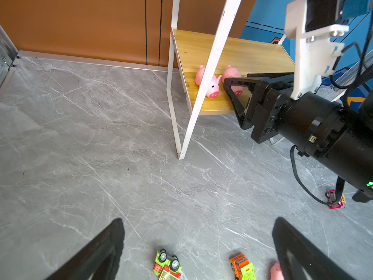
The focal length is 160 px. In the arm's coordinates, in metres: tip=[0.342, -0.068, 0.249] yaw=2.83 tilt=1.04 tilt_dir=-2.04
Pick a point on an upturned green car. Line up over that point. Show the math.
Upturned green car: pixel (167, 264)
Where the gripper would land: (165, 237)
Gap right in the picture ≈ 0.004 m
Gap up in the picture ≈ -0.035 m
Picture right, in the arm's axes = (cos(yaw), sin(yaw)) = (cos(2.83), sin(2.83)) = (-0.952, 0.307)
Picture up, in the arm's axes = (-sin(yaw), cos(yaw)) = (-0.307, -0.952)
Move = gap right × picture right + gap up × picture up = 0.004 × (-0.952, 0.307) + (-0.035) × (-0.307, -0.952) = (0.007, 0.035) m
Target = tip + move = (0.342, -0.068) + (0.007, 0.035) = (0.349, -0.033) m
Length of the move = √(0.007² + 0.035²) = 0.036 m
Lined up to begin with (within 0.02 m)? 0.036 ≥ 0.02, so no
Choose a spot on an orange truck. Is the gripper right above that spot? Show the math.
Orange truck: pixel (242, 267)
Where the gripper would land: (165, 237)
Gap right in the picture ≈ 0.132 m
Gap up in the picture ≈ -0.042 m
Picture right, in the arm's axes = (cos(yaw), sin(yaw)) = (cos(2.83), sin(2.83)) = (-0.952, 0.307)
Picture up, in the arm's axes = (-sin(yaw), cos(yaw)) = (-0.307, -0.952)
Move = gap right × picture right + gap up × picture up = 0.132 × (-0.952, 0.307) + (-0.042) × (-0.307, -0.952) = (-0.113, 0.081) m
Target = tip + move = (0.342, -0.068) + (-0.113, 0.081) = (0.229, 0.013) m
Length of the move = √((-0.113)² + 0.081²) = 0.139 m
Lined up (within 0.02 m)? 0.139 ≥ 0.02, so no
